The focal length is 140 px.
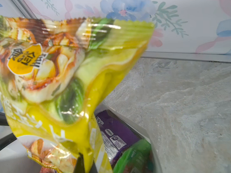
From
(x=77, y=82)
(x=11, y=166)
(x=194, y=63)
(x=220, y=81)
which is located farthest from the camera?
(x=194, y=63)

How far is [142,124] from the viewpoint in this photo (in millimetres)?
407

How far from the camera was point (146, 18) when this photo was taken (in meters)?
0.433

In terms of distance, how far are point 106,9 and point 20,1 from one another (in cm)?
34.6

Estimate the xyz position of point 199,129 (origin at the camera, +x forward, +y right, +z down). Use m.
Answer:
(0.377, 0.189, 0.093)

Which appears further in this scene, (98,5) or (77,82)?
(98,5)

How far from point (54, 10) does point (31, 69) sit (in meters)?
0.524

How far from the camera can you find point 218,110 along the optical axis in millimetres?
389

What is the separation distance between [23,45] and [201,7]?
1.376ft

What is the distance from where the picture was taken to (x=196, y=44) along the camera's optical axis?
467mm

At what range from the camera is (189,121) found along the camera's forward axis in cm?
38.9

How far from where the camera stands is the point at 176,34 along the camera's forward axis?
0.456 metres

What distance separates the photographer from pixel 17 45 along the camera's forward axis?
8.1 cm

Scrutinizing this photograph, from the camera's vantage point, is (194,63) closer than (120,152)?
No

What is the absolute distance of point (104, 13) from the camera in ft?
1.485

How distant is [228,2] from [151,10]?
15.5 cm

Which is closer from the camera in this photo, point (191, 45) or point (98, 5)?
point (98, 5)

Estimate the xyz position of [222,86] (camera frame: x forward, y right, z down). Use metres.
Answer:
(0.414, 0.257, -0.001)

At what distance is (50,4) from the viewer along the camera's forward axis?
1.536 ft

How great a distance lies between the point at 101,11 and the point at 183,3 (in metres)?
0.220

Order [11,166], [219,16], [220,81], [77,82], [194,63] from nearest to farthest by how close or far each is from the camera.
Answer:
[77,82]
[11,166]
[219,16]
[220,81]
[194,63]

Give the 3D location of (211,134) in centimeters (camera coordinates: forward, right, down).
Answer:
(36.7, 20.7, 10.1)

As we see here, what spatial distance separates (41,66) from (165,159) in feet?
1.204
